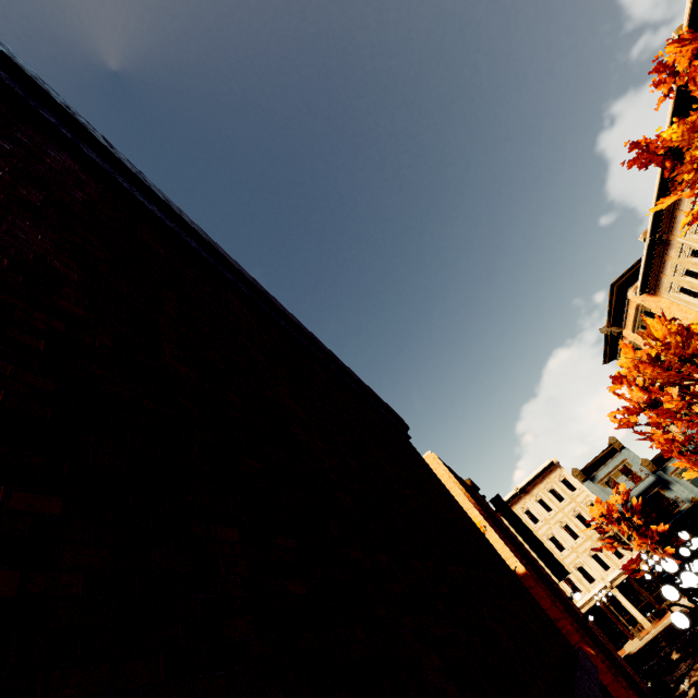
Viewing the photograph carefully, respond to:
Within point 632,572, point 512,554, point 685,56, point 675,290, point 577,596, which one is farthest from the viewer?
point 632,572

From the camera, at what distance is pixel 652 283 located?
73.3ft

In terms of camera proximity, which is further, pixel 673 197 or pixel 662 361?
pixel 662 361

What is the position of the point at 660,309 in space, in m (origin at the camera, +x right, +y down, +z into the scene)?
(20.37, -2.60, 22.83)

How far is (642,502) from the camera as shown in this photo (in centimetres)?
3231

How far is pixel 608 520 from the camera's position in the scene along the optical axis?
30.7 meters

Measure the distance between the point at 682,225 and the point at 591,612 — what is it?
3597cm

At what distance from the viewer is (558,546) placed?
33.9 meters

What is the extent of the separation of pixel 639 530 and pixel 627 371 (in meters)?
23.0

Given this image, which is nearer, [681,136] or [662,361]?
[681,136]

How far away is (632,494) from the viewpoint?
3291 cm

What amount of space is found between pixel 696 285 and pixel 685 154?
612 inches

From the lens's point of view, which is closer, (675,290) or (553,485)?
(675,290)

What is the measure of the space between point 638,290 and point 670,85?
1817 cm

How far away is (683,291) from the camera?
21266mm

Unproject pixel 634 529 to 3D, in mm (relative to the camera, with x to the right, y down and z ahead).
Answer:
(25907, 16396, 31703)

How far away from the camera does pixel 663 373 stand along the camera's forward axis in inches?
626

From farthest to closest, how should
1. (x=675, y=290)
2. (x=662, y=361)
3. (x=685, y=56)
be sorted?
(x=675, y=290) > (x=662, y=361) > (x=685, y=56)

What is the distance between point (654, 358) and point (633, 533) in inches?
883

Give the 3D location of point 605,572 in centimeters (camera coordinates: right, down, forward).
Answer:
(2314, 2009, 3144)

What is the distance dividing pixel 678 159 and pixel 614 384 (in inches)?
426

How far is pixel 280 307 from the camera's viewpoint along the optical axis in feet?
22.6

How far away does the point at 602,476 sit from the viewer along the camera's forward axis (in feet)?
114
